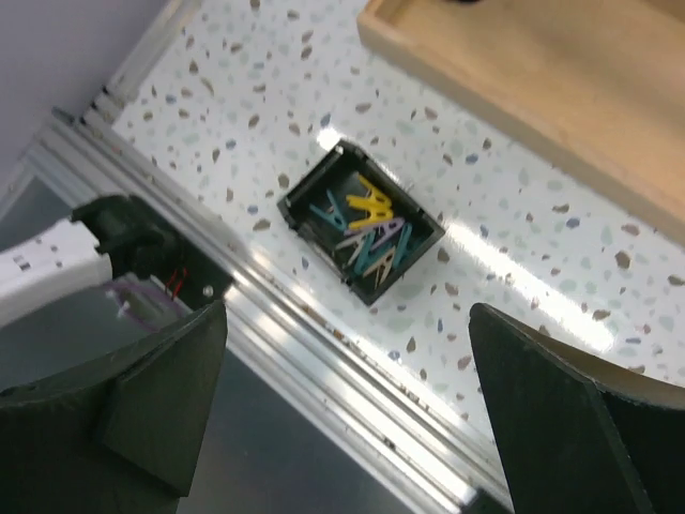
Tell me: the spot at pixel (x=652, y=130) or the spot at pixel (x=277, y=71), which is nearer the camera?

spot at pixel (x=652, y=130)

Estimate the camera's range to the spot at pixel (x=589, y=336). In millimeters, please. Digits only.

497

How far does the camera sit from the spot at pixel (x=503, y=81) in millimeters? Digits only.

527

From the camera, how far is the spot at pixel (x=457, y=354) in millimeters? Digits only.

520

